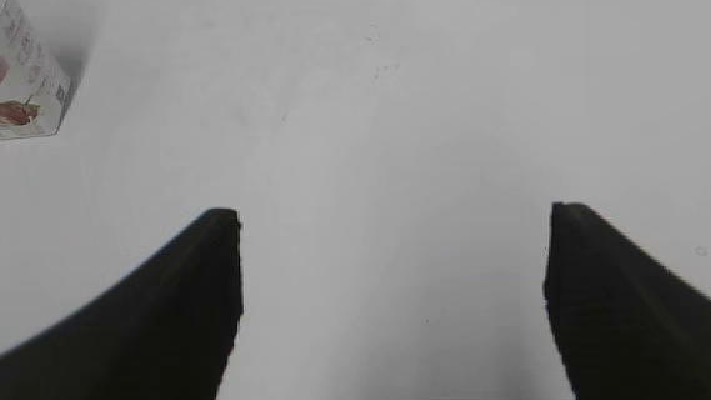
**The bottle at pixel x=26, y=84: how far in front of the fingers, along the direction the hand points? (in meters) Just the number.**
0.264

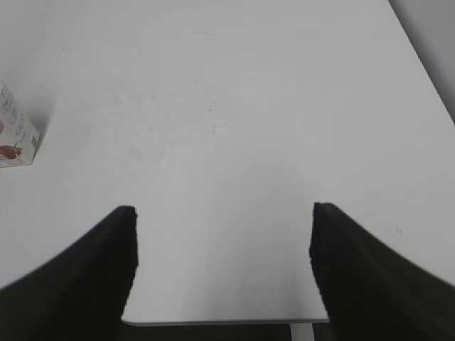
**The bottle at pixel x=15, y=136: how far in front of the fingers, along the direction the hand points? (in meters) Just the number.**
0.265

